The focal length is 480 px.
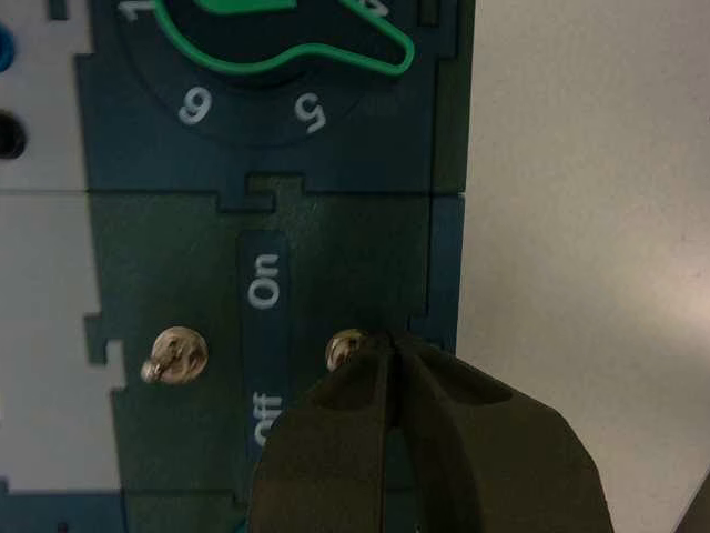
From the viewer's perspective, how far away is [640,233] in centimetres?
23.7

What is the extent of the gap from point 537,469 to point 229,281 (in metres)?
0.10

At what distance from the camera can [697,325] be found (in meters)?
0.25

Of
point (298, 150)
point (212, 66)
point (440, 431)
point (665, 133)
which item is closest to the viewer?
point (440, 431)

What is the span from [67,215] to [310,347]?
0.08 m

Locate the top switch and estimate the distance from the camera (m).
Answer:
(174,356), 0.145 m

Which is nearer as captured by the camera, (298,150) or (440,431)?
(440,431)

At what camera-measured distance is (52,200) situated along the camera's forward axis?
0.453 feet

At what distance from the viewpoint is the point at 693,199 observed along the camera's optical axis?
0.23 metres

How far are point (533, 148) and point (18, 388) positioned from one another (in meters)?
0.22

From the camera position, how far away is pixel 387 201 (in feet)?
0.46

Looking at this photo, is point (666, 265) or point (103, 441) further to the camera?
point (666, 265)

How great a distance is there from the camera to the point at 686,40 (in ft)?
0.71

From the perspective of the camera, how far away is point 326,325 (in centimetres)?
14.7

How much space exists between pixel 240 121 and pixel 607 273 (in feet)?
0.65

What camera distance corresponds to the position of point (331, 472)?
7.0 centimetres

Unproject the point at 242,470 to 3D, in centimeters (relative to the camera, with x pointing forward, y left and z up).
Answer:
(15.8, 3.7, -6.7)

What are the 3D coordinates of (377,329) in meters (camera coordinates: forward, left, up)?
(0.148, -0.007, -0.019)
